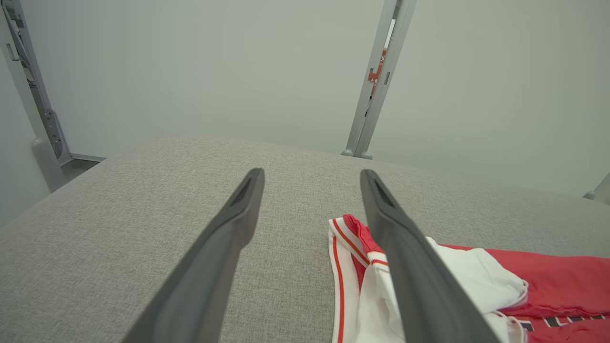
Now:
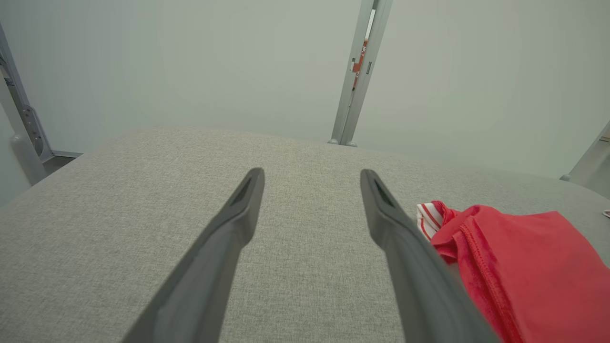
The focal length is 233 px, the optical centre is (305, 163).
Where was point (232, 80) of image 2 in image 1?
[249, 88]
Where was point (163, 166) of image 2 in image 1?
[180, 178]
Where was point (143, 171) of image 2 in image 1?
[160, 183]
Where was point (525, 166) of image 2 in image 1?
[548, 181]
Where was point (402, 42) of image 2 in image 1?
[423, 52]
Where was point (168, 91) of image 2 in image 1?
[185, 98]
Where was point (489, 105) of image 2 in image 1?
[512, 117]
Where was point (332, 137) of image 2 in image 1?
[347, 148]
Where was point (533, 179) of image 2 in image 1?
[561, 199]
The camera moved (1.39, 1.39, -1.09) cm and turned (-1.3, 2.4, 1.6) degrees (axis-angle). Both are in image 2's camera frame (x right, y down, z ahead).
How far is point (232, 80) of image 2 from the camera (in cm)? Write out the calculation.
In image 1: (249, 88)
Lens distortion: small
Corrected for the turn = (249, 88) rotated by (1.3, -2.4, -1.6) degrees = (236, 83)
Parallax in x = 236 − 232 = 4 px, too small to triangulate
Depth by eye ≈ 69.5 cm
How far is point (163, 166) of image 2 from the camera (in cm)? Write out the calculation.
In image 1: (180, 178)
Lens distortion: small
Corrected for the turn = (180, 178) rotated by (1.3, -2.4, -1.6) degrees = (168, 177)
Parallax in y = 177 − 166 = 11 px
Pixels from centre = 177 − 163 = 14 px
Depth = (focal length × move down − pixels from centre × move ahead) / parallax = (233 × 1.39 − 14 × (-1.09)) / 11 = (323.87 − (-15.26)) / 11 = 339.13 / 11 = 30.8 cm
